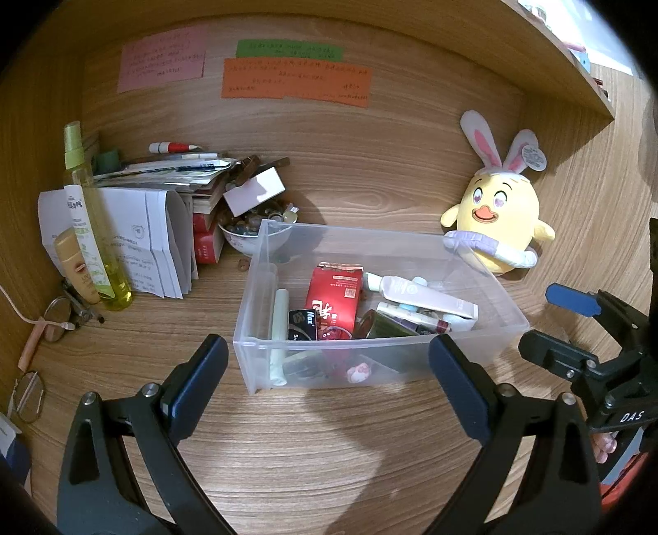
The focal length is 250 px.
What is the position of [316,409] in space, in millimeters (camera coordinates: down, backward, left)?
(119, -186, 10)

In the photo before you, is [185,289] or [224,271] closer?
[185,289]

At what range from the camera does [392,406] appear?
193 millimetres

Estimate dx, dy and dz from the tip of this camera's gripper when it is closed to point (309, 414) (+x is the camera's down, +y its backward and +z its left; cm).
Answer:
(8.7, -5.1, 1.6)

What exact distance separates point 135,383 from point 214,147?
0.315 metres

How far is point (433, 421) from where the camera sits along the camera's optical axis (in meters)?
0.180

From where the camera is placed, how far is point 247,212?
0.309m

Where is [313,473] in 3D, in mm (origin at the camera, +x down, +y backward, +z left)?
(153, -140, 11)

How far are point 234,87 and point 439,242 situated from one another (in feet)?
1.149

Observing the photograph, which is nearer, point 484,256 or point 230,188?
point 230,188

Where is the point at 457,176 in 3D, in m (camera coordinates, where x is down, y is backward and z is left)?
(-0.166, -0.404, -0.239)

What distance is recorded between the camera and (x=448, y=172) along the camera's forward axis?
0.397 metres

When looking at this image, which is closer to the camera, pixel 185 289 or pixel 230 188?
pixel 185 289

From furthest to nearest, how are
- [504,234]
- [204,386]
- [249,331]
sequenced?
[504,234], [249,331], [204,386]

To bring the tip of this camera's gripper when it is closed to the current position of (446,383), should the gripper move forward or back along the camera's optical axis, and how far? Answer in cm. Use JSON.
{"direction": "back", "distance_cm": 4.2}

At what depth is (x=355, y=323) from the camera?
9.85 inches

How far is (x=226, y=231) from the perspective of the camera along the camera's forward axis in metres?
0.292

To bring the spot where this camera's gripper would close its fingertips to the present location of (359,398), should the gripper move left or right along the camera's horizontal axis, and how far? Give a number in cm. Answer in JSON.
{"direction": "right", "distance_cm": 2.7}

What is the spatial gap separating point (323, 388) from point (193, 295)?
18.5 centimetres

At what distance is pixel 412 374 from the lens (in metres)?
0.203

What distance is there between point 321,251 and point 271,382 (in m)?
0.162

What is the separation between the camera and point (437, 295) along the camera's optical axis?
272 mm

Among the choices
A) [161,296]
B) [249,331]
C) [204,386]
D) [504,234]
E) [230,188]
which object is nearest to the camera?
[204,386]

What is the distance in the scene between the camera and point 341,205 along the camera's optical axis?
0.404 m

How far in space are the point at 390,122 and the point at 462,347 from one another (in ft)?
1.071

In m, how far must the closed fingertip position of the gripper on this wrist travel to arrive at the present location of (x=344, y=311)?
0.121

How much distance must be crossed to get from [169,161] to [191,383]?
26.8 centimetres
